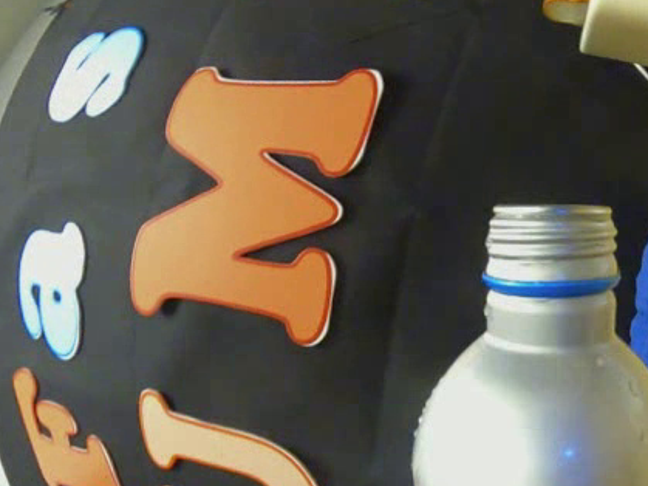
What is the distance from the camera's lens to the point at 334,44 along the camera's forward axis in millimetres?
623

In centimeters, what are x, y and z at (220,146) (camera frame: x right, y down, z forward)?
(-15.0, -15.0, 66.2)

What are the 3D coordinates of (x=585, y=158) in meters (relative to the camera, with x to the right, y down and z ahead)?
(0.292, -0.125, 0.518)

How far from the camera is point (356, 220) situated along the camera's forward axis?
0.586 m

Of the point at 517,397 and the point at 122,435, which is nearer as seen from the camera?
the point at 517,397

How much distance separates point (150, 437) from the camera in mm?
694

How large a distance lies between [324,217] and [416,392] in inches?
10.17

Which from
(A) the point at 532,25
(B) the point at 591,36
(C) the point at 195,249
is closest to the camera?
(B) the point at 591,36

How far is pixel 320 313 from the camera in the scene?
0.588m

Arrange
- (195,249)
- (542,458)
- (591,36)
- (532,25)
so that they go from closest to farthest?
(542,458)
(591,36)
(532,25)
(195,249)

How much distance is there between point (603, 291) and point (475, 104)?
535 millimetres

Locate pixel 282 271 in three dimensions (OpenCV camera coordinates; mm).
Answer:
(-51, 37, 608)

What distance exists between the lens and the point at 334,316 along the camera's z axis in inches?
23.03

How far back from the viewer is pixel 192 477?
66.6cm

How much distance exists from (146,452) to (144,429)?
0.045m

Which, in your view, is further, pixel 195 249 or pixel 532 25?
pixel 195 249

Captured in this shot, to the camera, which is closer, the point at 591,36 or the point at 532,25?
the point at 591,36

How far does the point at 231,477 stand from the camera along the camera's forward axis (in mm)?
638

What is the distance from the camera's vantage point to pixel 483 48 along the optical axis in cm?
54.7

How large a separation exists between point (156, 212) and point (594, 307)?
0.702m

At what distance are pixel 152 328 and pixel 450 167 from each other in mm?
481

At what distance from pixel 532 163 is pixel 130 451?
764 mm

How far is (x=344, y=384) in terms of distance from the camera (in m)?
0.575
